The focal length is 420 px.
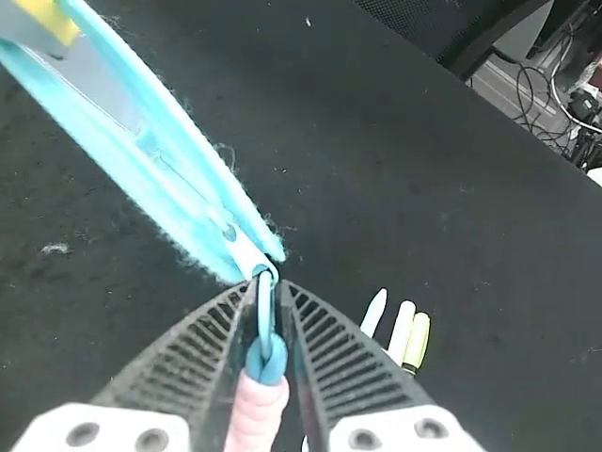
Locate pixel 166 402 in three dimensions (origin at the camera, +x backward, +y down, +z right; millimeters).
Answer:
(-83, 34, -28)

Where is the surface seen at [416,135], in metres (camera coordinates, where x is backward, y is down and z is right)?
(-0.394, -0.085, 0.100)

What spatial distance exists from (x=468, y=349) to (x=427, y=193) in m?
0.134

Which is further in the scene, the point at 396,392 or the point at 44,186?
the point at 44,186

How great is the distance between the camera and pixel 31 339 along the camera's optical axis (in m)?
0.289

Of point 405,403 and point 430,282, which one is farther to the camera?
point 430,282

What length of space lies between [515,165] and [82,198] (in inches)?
14.83

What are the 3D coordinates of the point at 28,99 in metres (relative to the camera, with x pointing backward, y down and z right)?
(-0.346, -0.104, -0.229)

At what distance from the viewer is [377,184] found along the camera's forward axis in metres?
0.370

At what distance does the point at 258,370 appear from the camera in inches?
5.16

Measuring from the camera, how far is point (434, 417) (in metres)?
0.078

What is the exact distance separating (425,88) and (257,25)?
0.569 feet

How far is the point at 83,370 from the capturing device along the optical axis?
28.7cm

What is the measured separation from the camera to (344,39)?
16.54 inches

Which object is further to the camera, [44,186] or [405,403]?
[44,186]

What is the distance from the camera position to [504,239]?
0.371 metres

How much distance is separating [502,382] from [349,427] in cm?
29.9

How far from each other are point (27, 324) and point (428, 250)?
0.303 m

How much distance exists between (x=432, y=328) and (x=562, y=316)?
4.60 inches

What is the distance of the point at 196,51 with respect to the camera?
15.26 inches

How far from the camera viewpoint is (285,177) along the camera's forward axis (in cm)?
35.7
